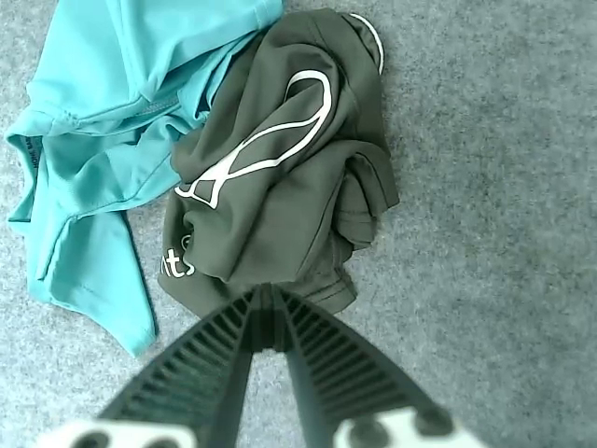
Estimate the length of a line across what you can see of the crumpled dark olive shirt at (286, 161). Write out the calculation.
Physical span ≈ 11.4 cm
Opposite edges: (173, 165), (390, 159)
Span in pixels = sqrt((390 - 173)^2 + (165 - 159)^2) = 217 px
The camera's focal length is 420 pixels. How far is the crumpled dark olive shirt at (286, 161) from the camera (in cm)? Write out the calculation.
Depth = focal length * physical span / span in pixels = 420 * 11.4 / 217 = 22.1 cm
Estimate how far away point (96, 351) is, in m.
0.263
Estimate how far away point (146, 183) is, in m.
0.238
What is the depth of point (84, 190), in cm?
23.0
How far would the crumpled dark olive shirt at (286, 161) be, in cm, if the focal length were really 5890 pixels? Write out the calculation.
Depth = focal length * physical span / span in pixels = 5890 * 11.4 / 217 = 309.4 cm
